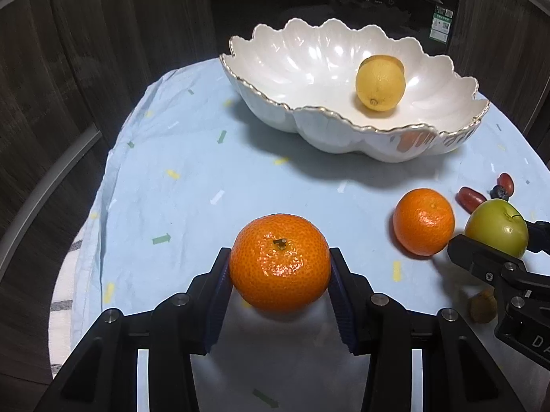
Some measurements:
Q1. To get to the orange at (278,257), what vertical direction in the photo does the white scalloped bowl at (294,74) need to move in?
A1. Down.

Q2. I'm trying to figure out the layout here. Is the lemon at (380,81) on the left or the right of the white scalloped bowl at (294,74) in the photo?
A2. Right.

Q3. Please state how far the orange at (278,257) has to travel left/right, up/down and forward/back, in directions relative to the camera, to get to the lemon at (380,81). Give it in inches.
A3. Right: 3.9 in, then up: 5.2 in, then forward: 4.4 in.

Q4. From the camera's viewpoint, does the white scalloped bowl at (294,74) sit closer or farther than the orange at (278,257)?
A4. Farther.

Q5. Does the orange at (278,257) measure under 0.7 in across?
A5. No.

